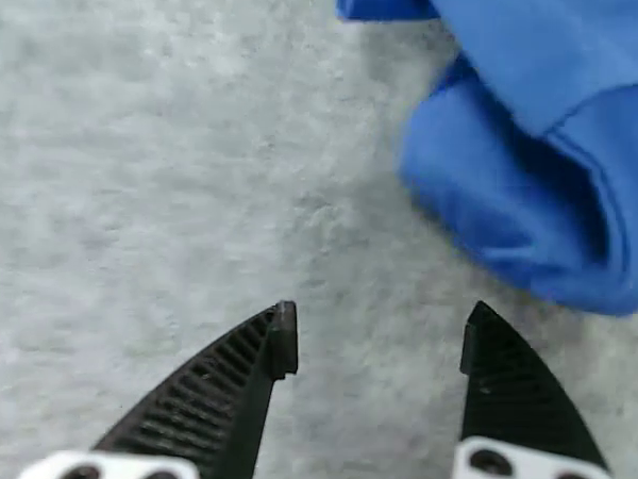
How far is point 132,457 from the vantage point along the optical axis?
0.254ft

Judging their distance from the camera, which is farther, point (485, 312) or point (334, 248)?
point (334, 248)

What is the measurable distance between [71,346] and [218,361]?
6.3 cm

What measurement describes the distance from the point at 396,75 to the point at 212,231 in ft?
0.236

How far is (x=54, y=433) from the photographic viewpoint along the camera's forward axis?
0.144m

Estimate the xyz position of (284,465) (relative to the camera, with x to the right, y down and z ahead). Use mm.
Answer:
(-11, 71, 153)

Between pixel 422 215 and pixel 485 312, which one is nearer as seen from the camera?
pixel 485 312

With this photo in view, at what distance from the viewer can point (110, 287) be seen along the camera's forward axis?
5.56 inches

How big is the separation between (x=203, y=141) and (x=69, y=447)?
0.100 meters

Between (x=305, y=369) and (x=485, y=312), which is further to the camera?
(x=305, y=369)

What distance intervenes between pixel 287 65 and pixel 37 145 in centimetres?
7.4

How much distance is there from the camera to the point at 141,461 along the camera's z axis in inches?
2.95

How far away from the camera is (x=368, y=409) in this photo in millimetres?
154

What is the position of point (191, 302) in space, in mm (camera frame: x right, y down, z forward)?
(-38, 19, 144)

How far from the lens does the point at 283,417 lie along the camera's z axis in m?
0.152

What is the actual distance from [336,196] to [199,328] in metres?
0.057

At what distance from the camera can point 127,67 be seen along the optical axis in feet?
0.445

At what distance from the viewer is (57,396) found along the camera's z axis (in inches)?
5.64

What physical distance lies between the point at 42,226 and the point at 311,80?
0.088 metres

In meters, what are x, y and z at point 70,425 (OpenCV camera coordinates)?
(-0.074, 0.055, 0.145)

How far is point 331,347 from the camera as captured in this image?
15.0 centimetres
